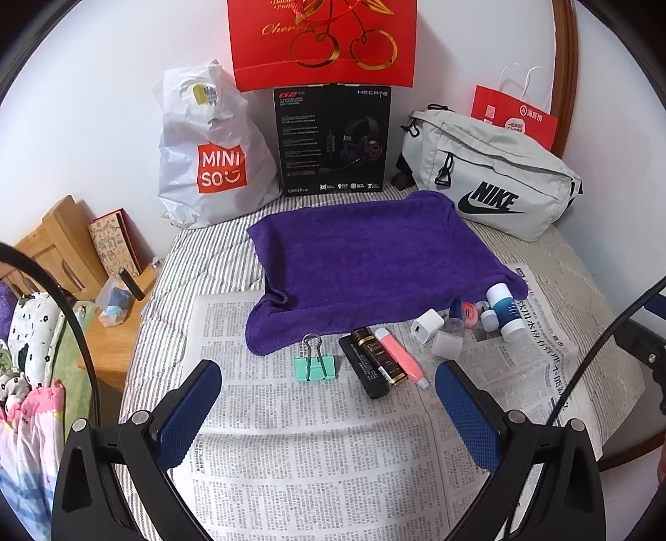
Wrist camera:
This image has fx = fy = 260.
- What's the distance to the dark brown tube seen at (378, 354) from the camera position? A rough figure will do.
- Roughly 26 centimeters.
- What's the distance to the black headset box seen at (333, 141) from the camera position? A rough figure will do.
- Depth: 42 centimeters.
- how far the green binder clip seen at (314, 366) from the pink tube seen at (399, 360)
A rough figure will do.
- About 9 centimeters.
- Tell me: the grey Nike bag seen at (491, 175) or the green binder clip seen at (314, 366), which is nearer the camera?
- The green binder clip is closer to the camera.
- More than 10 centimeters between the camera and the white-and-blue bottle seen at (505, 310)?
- yes
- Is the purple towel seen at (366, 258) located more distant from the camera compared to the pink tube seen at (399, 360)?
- yes
